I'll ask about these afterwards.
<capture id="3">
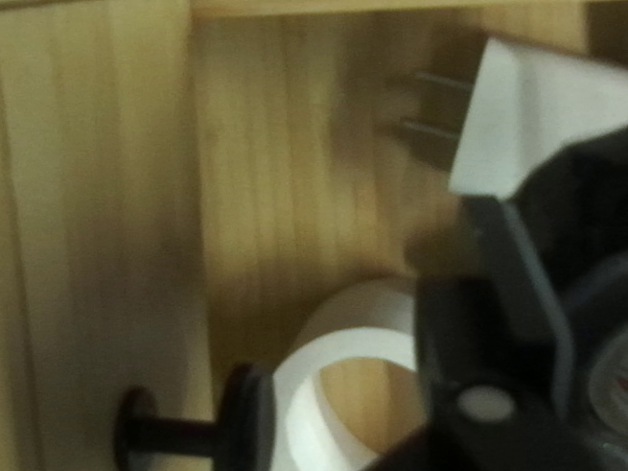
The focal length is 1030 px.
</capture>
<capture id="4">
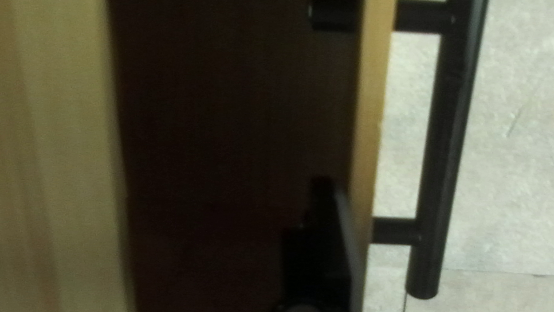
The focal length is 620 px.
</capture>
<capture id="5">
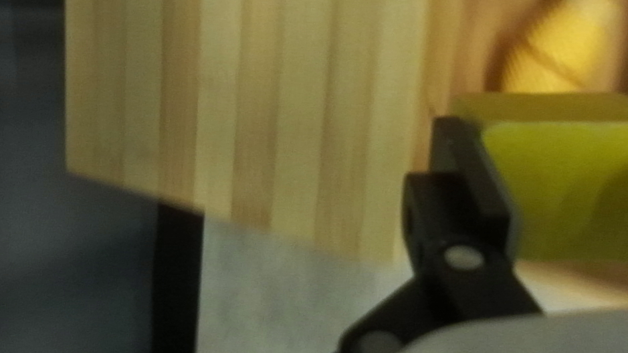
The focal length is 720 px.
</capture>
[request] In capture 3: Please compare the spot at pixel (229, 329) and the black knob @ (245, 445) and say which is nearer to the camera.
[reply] black knob @ (245, 445)
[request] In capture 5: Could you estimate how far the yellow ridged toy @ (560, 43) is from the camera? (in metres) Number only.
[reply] 0.362
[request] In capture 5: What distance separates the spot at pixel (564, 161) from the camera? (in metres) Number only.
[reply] 0.138
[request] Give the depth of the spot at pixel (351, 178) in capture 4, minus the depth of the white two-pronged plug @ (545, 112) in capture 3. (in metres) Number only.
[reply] -0.127
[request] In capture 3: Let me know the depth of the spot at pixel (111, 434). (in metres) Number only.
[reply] 0.183
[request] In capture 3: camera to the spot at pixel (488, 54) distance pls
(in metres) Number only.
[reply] 0.256
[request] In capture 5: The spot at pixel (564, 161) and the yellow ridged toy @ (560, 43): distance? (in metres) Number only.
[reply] 0.245
